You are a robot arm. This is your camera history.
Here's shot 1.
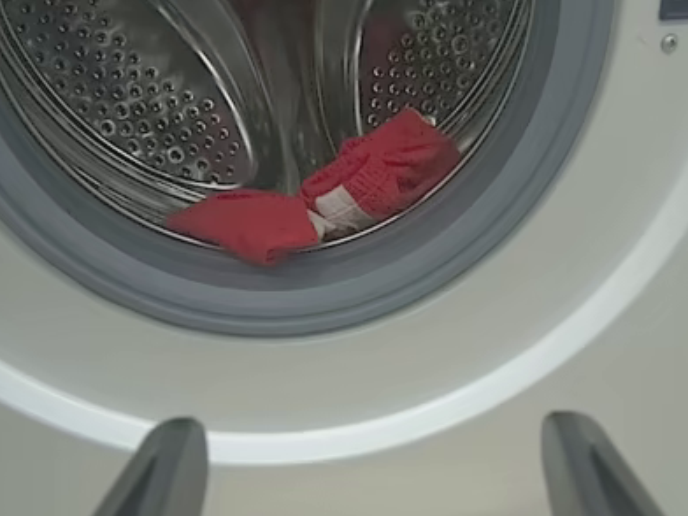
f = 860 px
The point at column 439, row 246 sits 44.0 cm from the camera.
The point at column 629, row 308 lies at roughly 45.0 cm from the camera.
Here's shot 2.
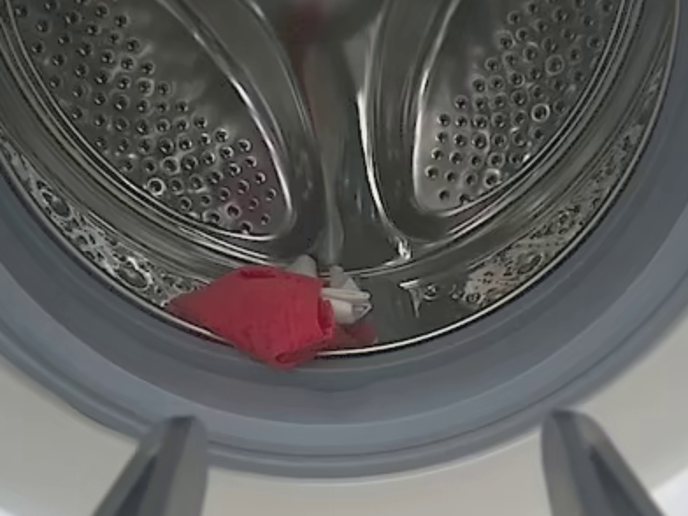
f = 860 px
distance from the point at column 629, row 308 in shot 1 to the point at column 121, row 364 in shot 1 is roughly 27.1 cm
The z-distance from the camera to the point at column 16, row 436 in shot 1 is 46.1 cm.
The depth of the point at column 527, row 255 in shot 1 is 44.9 cm.
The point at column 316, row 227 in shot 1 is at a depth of 49.0 cm.
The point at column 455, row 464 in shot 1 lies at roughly 49.6 cm from the camera.
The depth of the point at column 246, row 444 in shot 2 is 34.9 cm.
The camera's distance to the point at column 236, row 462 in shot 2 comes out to 34.9 cm.
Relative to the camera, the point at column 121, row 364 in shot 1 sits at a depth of 45.6 cm.
